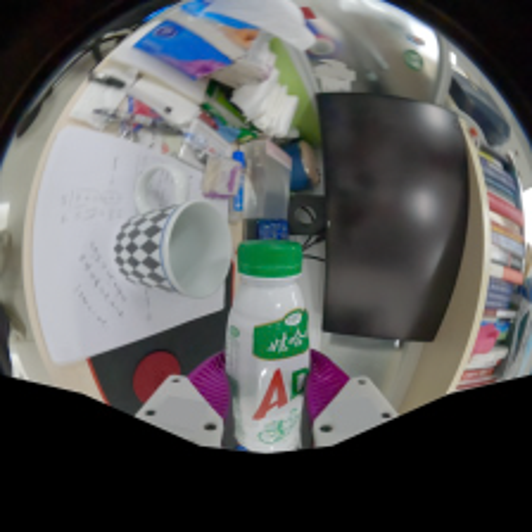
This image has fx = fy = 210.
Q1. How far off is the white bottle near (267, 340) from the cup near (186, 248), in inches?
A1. 5.5

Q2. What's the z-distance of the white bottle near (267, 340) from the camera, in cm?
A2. 9.5

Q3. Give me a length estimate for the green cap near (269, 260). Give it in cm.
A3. 3.0

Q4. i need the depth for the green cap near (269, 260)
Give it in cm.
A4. 9.7

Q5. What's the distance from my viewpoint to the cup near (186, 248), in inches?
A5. 7.7

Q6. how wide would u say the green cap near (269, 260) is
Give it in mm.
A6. 17

